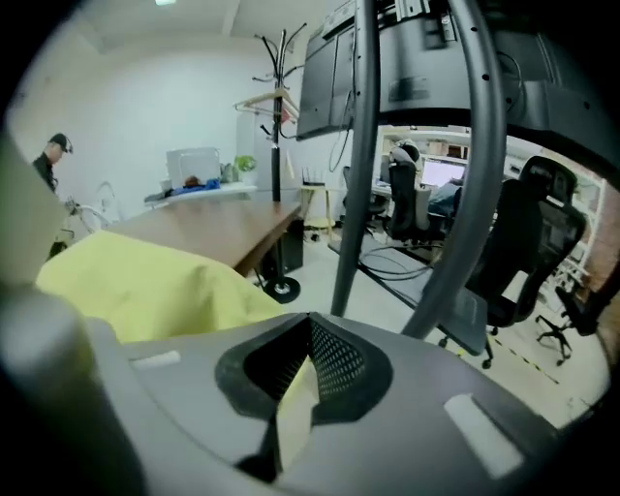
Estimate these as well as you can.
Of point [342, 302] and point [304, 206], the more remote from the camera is point [304, 206].
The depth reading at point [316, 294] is 1173 millimeters.
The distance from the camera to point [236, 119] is 1247 millimeters.
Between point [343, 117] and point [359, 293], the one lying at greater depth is point [359, 293].
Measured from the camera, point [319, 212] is 2281 millimeters away.
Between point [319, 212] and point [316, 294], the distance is 1439 millimeters.
